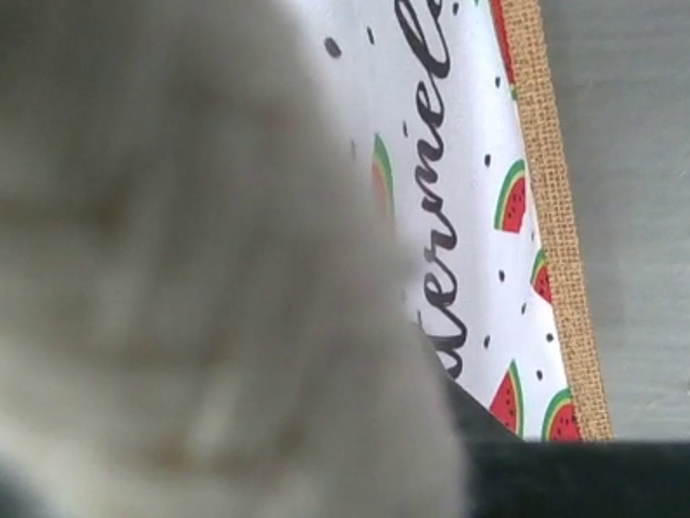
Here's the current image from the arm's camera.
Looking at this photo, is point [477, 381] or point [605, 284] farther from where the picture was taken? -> point [605, 284]
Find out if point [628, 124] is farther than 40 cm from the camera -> nope
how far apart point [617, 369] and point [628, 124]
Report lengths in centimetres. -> roughly 11.3 cm
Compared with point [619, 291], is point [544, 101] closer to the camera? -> yep
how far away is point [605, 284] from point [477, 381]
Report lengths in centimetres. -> roughly 14.9 cm
